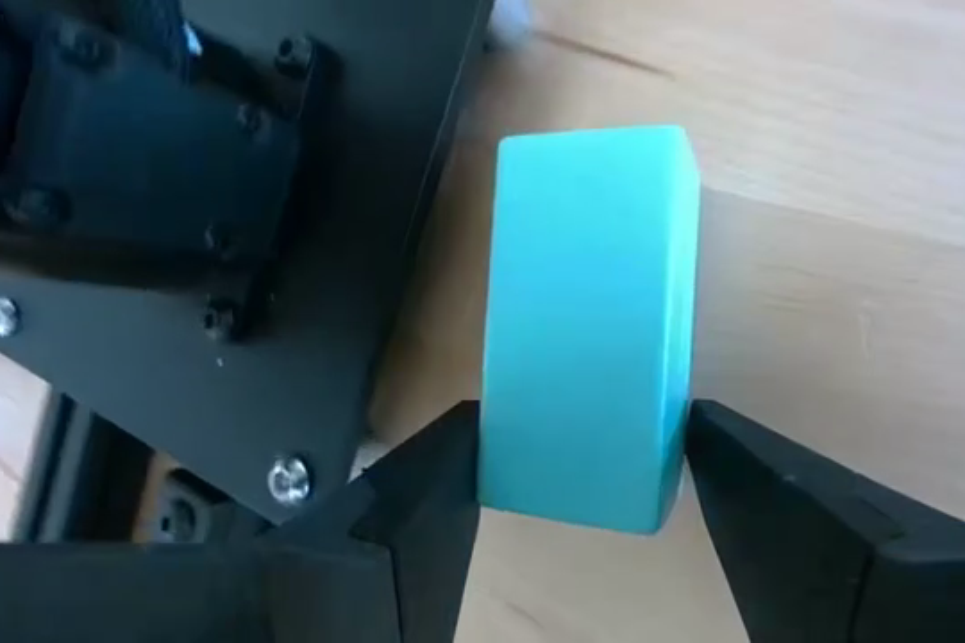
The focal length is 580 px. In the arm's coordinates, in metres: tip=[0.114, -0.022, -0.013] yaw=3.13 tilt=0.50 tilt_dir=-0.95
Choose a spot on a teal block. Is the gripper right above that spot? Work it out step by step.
Teal block: at (592, 322)
Spot straight below the gripper: (576, 427)
Offset right in the image ~ 0.008 m
Offset up in the image ~ 0.019 m
Image right, in the arm's axes = (cos(yaw), sin(yaw)) = (cos(3.13), sin(3.13)) = (-1.000, 0.012)
Image up, in the arm's axes = (-sin(yaw), cos(yaw)) = (-0.012, -1.000)
Move = offset right * image right + offset up * image up = 0.008 * (-1.000, 0.012) + 0.019 * (-0.012, -1.000) = (-0.008, -0.019) m
Target = tip + move = (0.114, -0.022) + (-0.008, -0.019) = (0.106, -0.041) m
Length of the move = sqrt((-0.008)**2 + (-0.019)**2) = 0.021 m
Lined up (within 0.02 m)? 0.021 >= 0.02, so no
